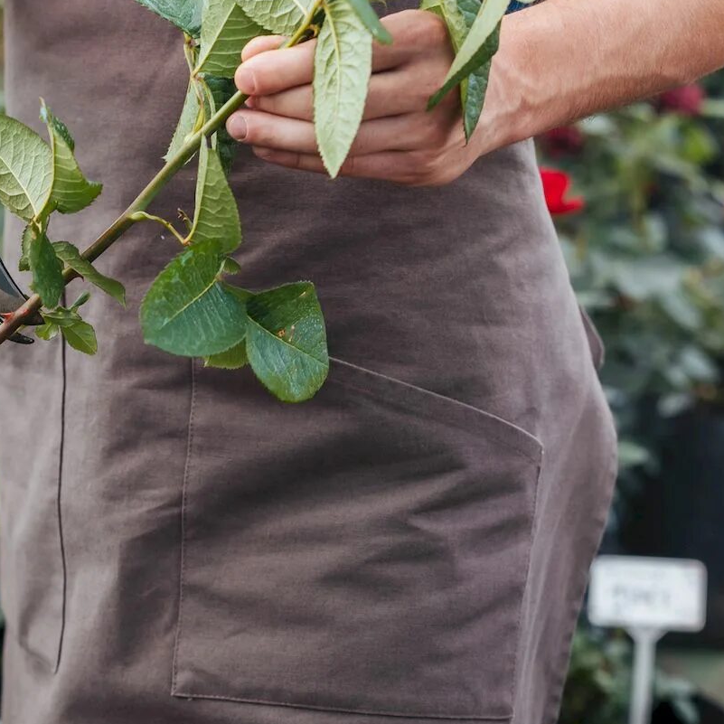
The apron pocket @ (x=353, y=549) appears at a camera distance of 1059mm.
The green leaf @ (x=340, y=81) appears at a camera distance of 827mm.
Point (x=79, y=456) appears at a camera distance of 1118mm.
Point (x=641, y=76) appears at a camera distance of 983mm.
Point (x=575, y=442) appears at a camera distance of 1138mm.
